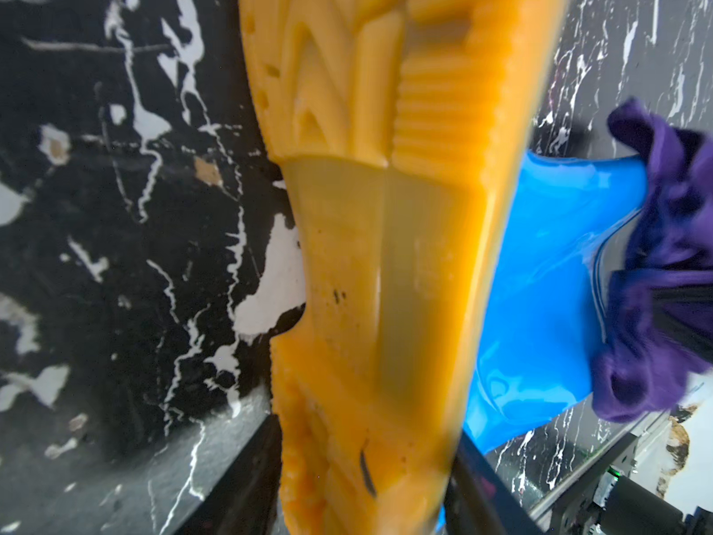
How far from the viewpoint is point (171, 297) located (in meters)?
0.091

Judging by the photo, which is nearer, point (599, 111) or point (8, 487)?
point (8, 487)

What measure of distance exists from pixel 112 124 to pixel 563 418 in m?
0.353

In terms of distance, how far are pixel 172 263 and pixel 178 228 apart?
10mm

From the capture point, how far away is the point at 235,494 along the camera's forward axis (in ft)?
0.216

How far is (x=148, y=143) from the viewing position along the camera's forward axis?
0.081 meters

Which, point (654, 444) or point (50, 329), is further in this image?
point (654, 444)

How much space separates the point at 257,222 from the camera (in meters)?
0.099

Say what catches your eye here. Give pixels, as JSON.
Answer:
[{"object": "orange sole", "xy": [382, 277]}]

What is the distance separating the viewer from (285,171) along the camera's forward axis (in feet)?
0.309

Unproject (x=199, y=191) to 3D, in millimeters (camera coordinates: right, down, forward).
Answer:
(-47, -21, 89)

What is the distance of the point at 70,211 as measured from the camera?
76 millimetres

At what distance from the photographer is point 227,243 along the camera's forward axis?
0.315 ft

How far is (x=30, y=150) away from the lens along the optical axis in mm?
70

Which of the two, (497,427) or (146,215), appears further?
(497,427)

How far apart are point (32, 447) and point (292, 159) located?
0.330 feet

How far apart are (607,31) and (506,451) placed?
0.903 ft

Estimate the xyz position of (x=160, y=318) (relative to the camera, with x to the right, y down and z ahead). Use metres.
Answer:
(-0.059, 0.014, 0.091)
